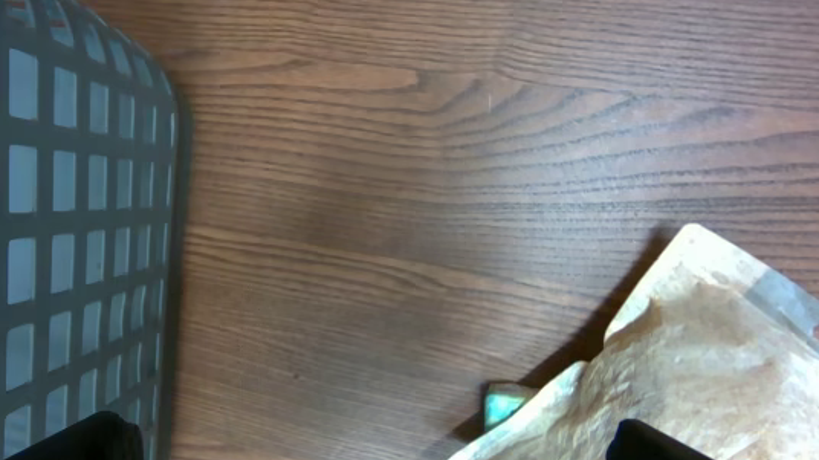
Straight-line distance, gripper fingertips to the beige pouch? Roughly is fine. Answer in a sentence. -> The straight-line distance between the gripper tips and the beige pouch is 9 inches.
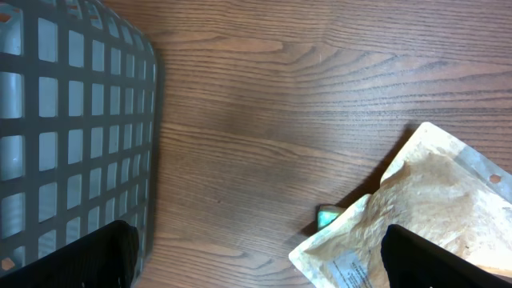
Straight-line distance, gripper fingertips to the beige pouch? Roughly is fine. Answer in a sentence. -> The straight-line distance between the gripper tips and the beige pouch is 9 inches.
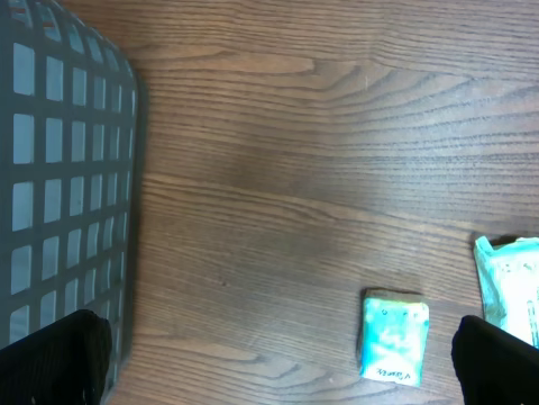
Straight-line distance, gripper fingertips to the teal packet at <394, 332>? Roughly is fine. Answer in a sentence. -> The straight-line distance between the gripper tips and the teal packet at <394, 332> is 10 inches.
